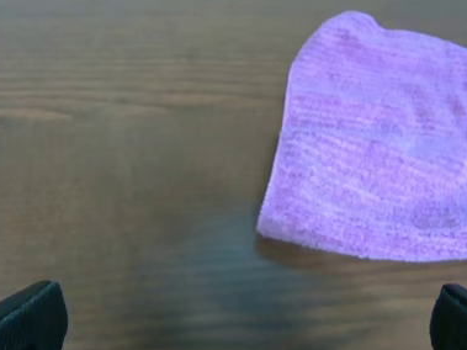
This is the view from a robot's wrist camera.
Say whether the arm needs to shift left or right to align with the cloth at column 455, row 157.
=> right
how much further does the gripper need to advance to be level with the cloth at column 455, row 157
No need to be exact. Say it as you would aloud.
=> eight inches
